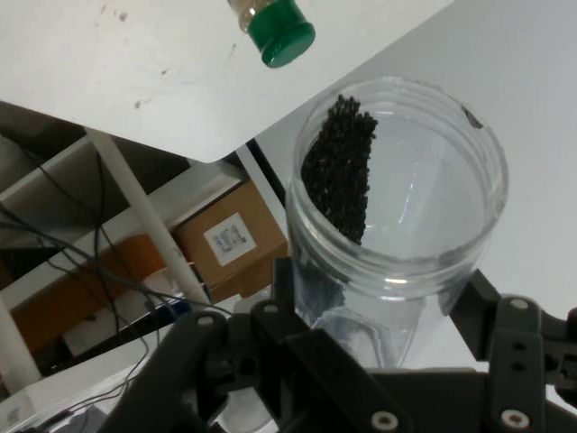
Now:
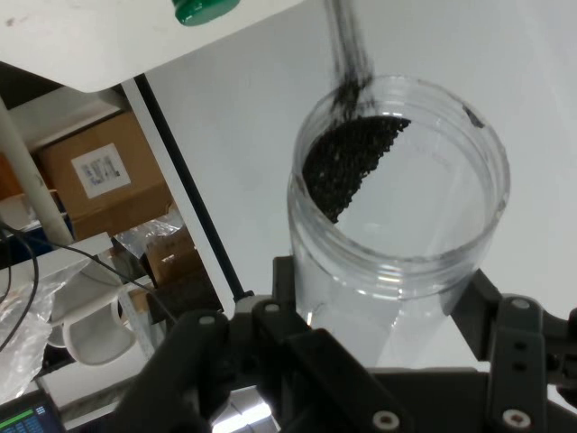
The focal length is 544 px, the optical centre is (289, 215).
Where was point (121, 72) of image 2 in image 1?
[234, 140]
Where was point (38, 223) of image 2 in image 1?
[181, 294]
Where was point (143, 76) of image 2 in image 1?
[255, 142]
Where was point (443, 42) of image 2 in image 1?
[545, 59]
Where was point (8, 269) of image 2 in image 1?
[156, 331]
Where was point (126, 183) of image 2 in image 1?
[252, 248]
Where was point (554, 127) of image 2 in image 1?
out of view
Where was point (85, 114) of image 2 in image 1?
[211, 189]
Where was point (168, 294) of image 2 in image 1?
hidden
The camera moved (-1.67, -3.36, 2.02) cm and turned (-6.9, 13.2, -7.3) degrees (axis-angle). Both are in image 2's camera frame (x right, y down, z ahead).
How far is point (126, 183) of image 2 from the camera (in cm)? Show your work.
Same point in image 1: (252, 248)
Lens distortion: small
Without the rotation = (252, 248) rotated by (6.9, -13.2, 7.3) degrees = (122, 169)
Parallax in y = 169 - 183 = -14 px
Pixels from centre = 169 - 215 = -46 px
Depth = (focal length × move down - pixels from centre × move ahead) / parallax = (544 × (-3.36) - (-46) × 2.02) / (-14) = (-1827.84 - (-92.92)) / (-14) = -1734.92 / (-14) = 123.9 cm
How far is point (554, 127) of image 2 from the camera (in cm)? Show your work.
Same point in image 1: out of view, so can't triangulate
Depth by eye ≈ 93.1 cm
